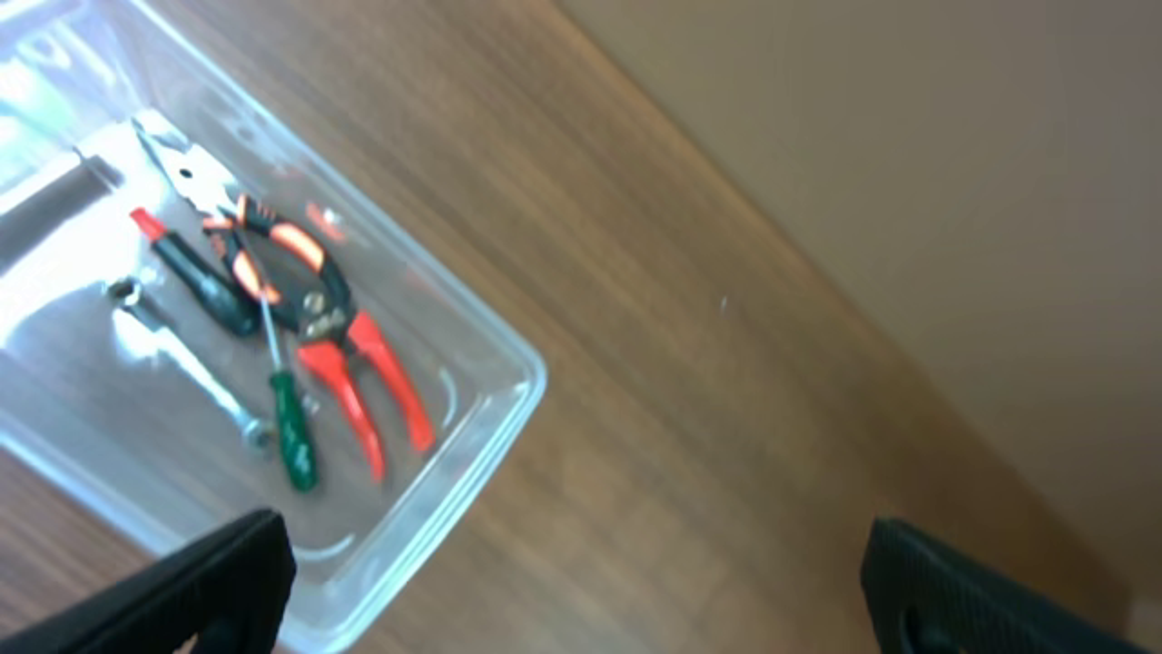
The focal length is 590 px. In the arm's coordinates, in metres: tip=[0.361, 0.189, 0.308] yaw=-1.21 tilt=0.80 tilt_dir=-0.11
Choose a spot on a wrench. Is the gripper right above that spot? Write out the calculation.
Wrench: pixel (128, 293)
Spot straight below the gripper: (363, 498)
Gap right in the image: about -0.146 m
Gap up in the image: about 0.115 m
Image right, in the arm's axes = (cos(yaw), sin(yaw)) = (cos(-1.21), sin(-1.21)) = (0.353, -0.936)
Image up, in the arm's axes = (-sin(yaw), cos(yaw)) = (0.936, 0.353)
Move = gap right * image right + gap up * image up = -0.146 * (0.353, -0.936) + 0.115 * (0.936, 0.353) = (0.056, 0.177) m
Goal = tip + move = (0.361, 0.189) + (0.056, 0.177) = (0.417, 0.366) m
Length of the move = sqrt(0.056^2 + 0.177^2) = 0.186 m
Lined up (within 0.02 m)? 0.186 >= 0.02, so no
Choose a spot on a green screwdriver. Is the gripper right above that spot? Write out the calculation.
Green screwdriver: pixel (296, 447)
Spot straight below the gripper: (363, 498)
Gap right in the image: about -0.043 m
Gap up in the image: about 0.029 m
Image right, in the arm's axes = (cos(yaw), sin(yaw)) = (cos(-1.21), sin(-1.21)) = (0.353, -0.936)
Image up, in the arm's axes = (-sin(yaw), cos(yaw)) = (0.936, 0.353)
Move = gap right * image right + gap up * image up = -0.043 * (0.353, -0.936) + 0.029 * (0.936, 0.353) = (0.012, 0.050) m
Goal = tip + move = (0.361, 0.189) + (0.012, 0.050) = (0.373, 0.239) m
Length of the move = sqrt(0.012^2 + 0.050^2) = 0.051 m
Lined up (within 0.02 m)? 0.051 >= 0.02, so no
